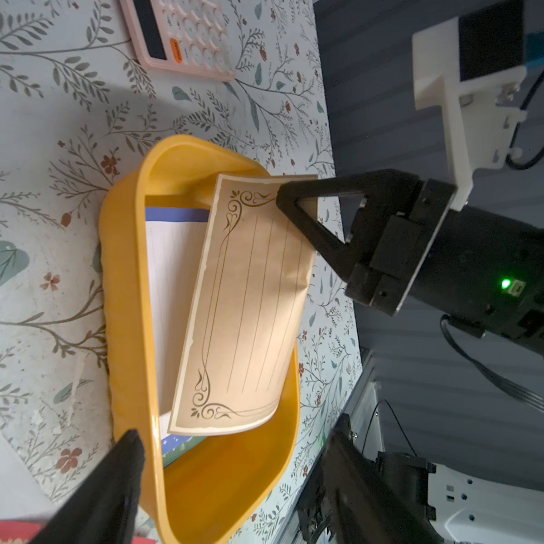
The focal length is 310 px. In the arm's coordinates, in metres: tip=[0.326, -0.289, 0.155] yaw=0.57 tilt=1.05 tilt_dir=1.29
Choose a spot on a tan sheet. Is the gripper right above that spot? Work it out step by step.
Tan sheet: pixel (250, 301)
Where the gripper would land: (46, 386)
Offset right in the image ≈ 0.101 m
Offset up in the image ≈ 0.047 m
Image right, in the arm's axes = (cos(yaw), sin(yaw)) = (cos(0.57), sin(0.57)) = (0.842, 0.540)
Image up, in the arm's axes = (-sin(yaw), cos(yaw)) = (-0.540, 0.842)
Move = offset right × image right + offset up × image up = 0.101 × (0.842, 0.540) + 0.047 × (-0.540, 0.842) = (0.060, 0.094) m
Goal = tip + move = (0.326, -0.289) + (0.060, 0.094) = (0.386, -0.195) m
Distance to move = √(0.060² + 0.094²) = 0.112 m
Lined up (within 0.02 m)? 0.112 ≥ 0.02, so no
